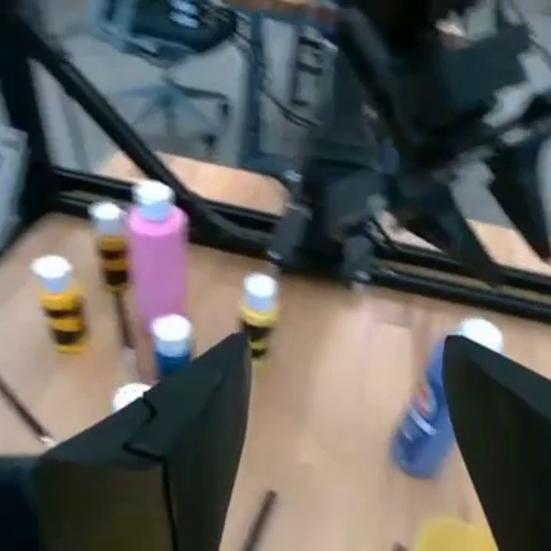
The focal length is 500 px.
### Compared with the jaws, is the white cap near column 51, row 267 on the left or the right?
a. right
b. left
b

### Distance of the white cap near column 51, row 267 from the lens?
a. 24in
b. 17in
c. 12in
d. 8in
b

### The blue bottle near column 424, row 435: how do the jaws need to move on all three axes to get there?
a. right 3in, down 8in, forward 9in
b. left 3in, up 8in, forward 9in
c. right 3in, up 8in, forward 9in
d. left 3in, down 8in, forward 9in
a

